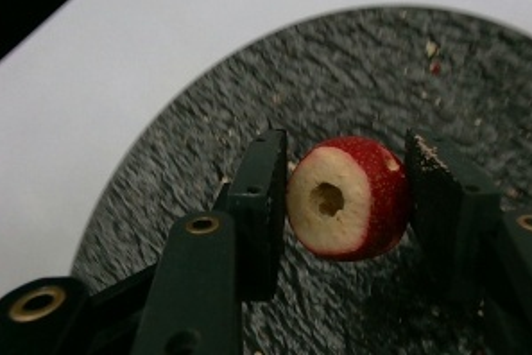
the red cored fruit depth (from camera) - 85mm
gripper opening for the red cored fruit - 29mm
the red cored fruit located at (348, 196) to the round black textured plate located at (341, 76) dist - 102mm
